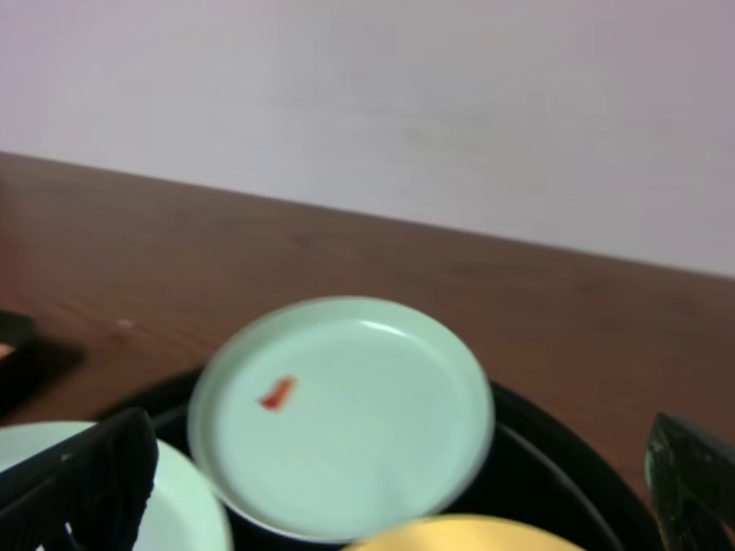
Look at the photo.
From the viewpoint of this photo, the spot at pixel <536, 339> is 0.435 metres away.
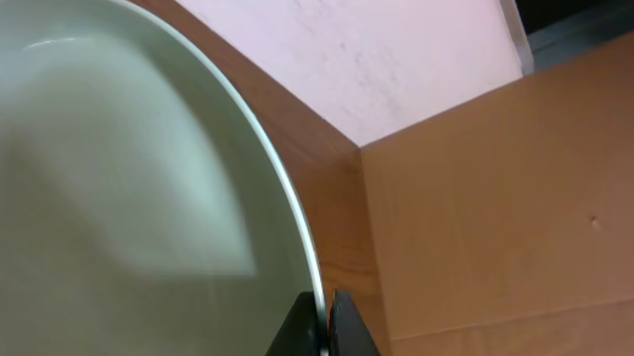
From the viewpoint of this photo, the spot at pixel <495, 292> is 0.622 metres away.
